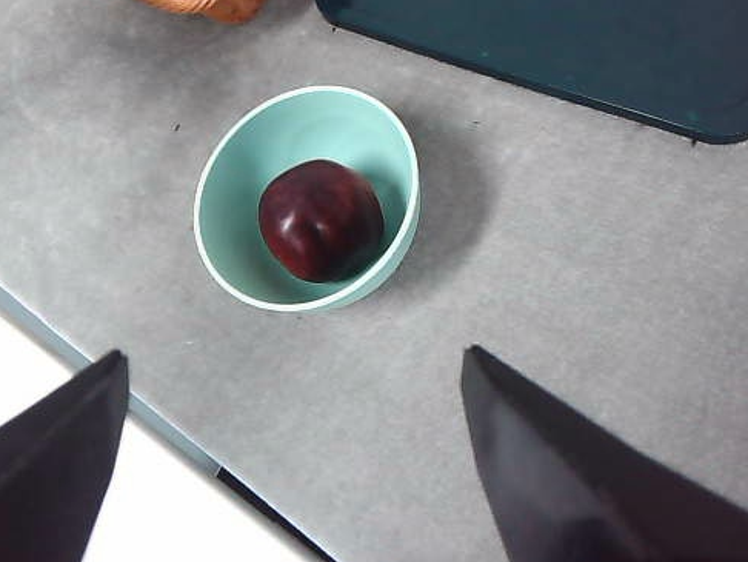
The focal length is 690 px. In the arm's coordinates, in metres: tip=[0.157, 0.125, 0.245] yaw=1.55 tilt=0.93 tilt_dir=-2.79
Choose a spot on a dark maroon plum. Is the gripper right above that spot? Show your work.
Dark maroon plum: pixel (319, 207)
Going straight down, the gripper lands at: (514, 488)
Offset right in the image ≈ -0.062 m
Offset up in the image ≈ 0.119 m
Image right, in the arm's axes = (cos(yaw), sin(yaw)) = (cos(1.55), sin(1.55)) = (0.021, 1.000)
Image up, in the arm's axes = (-sin(yaw), cos(yaw)) = (-1.000, 0.021)
Move = offset right · image right + offset up · image up = -0.062 · (0.021, 1.000) + 0.119 · (-1.000, 0.021) = (-0.120, -0.060) m
New position = tip + move = (0.157, 0.125) + (-0.120, -0.060) = (0.037, 0.065) m
Distance to move = √((-0.120)² + (-0.060)²) = 0.134 m
Lined up (within 0.02 m)? 0.134 ≥ 0.02, so no
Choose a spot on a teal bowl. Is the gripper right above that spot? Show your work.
Teal bowl: pixel (330, 122)
Going straight down, the gripper lands at: (514, 488)
Offset right in the image ≈ -0.061 m
Offset up in the image ≈ 0.174 m
Image right, in the arm's axes = (cos(yaw), sin(yaw)) = (cos(1.55), sin(1.55)) = (0.021, 1.000)
Image up, in the arm's axes = (-sin(yaw), cos(yaw)) = (-1.000, 0.021)
Move = offset right · image right + offset up · image up = -0.061 · (0.021, 1.000) + 0.174 · (-1.000, 0.021) = (-0.175, -0.057) m
New position = tip + move = (0.157, 0.125) + (-0.175, -0.057) = (-0.018, 0.068) m
Distance to move = √((-0.175)² + (-0.057)²) = 0.184 m
Lined up (within 0.02 m)? 0.184 ≥ 0.02, so no
